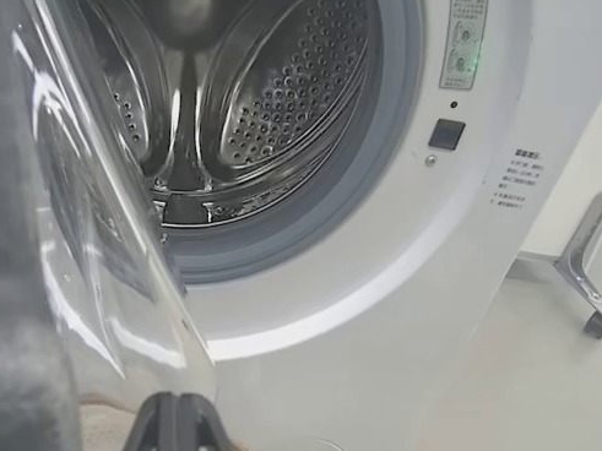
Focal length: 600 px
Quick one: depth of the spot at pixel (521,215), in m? Around 0.543 metres
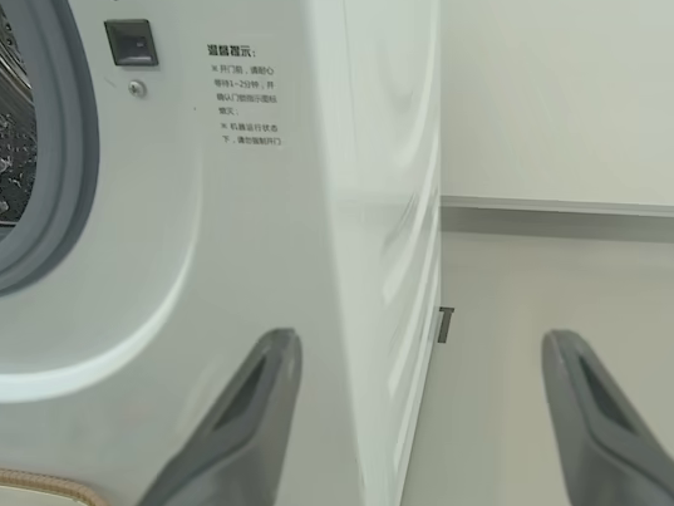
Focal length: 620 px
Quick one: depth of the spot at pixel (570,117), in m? Around 0.887 metres
